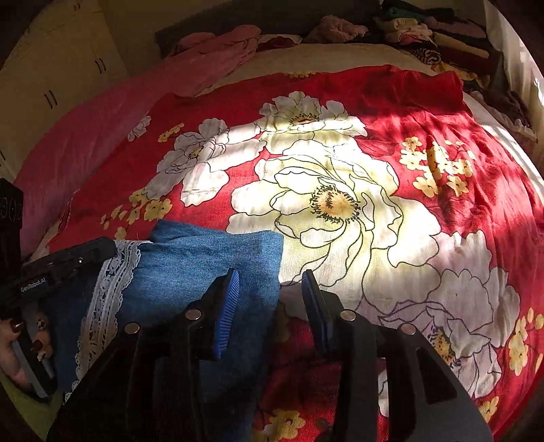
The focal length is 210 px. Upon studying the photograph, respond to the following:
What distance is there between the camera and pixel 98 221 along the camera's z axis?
0.241 meters

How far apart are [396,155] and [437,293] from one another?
0.505 feet

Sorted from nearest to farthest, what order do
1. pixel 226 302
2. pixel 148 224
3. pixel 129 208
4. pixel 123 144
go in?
pixel 226 302
pixel 148 224
pixel 129 208
pixel 123 144

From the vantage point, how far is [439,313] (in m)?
0.086

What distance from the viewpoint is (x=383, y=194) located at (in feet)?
0.521

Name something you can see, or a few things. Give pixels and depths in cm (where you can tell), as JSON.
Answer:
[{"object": "wardrobe", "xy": [61, 68]}, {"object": "pants", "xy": [204, 258], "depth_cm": 12.7}]

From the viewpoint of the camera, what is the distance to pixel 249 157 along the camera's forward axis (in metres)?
0.215

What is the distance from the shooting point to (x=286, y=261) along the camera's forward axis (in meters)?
0.139

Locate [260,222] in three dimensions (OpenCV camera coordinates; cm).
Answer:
(-0.7, -0.1, 16.3)

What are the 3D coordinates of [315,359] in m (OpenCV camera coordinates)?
(0.025, 0.074, 0.095)

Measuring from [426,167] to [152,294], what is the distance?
10.53 inches

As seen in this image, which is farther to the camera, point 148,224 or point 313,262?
point 148,224

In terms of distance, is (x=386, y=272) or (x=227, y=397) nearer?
(x=227, y=397)

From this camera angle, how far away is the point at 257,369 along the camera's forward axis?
91mm

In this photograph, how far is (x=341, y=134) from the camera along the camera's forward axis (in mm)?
219

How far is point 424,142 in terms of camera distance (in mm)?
184

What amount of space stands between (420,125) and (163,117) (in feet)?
1.845

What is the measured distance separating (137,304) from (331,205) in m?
0.164
